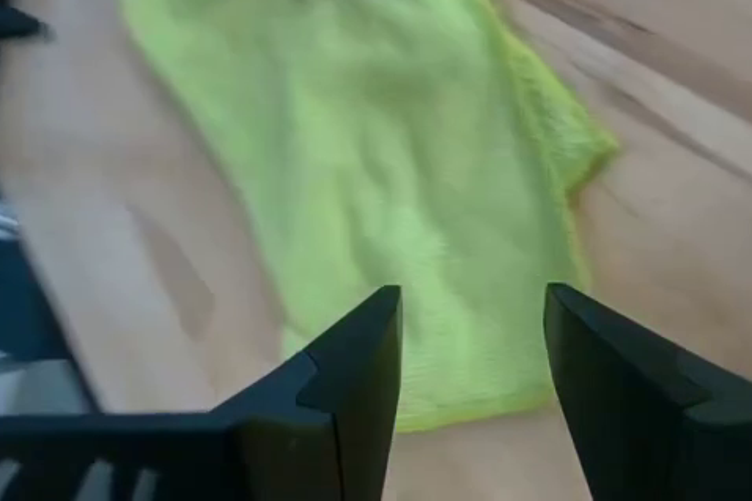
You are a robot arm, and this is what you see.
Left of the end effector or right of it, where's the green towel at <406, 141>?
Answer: Left
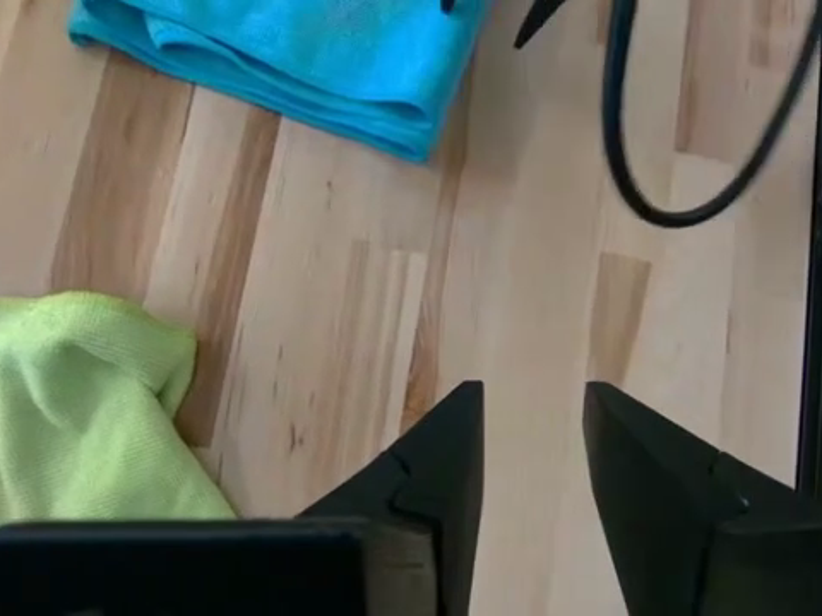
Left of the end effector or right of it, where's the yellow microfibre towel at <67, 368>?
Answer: Left
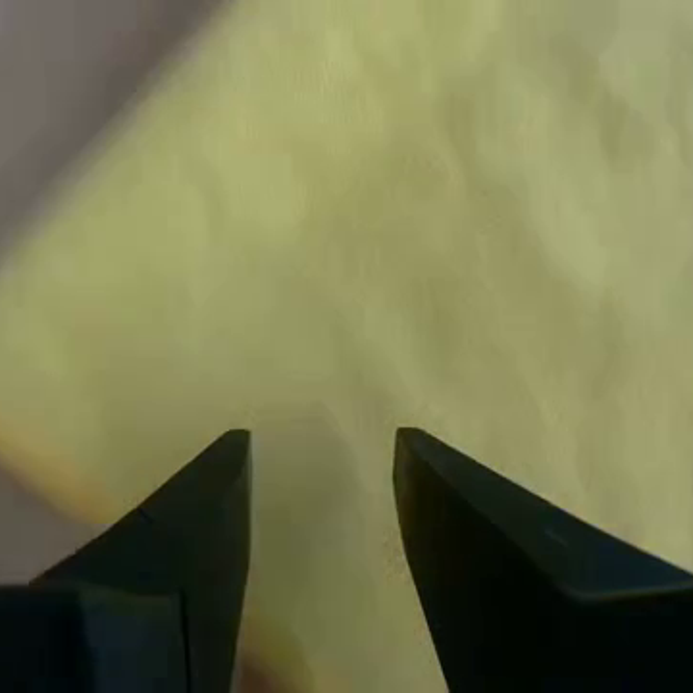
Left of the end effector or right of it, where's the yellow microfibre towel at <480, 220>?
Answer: Right
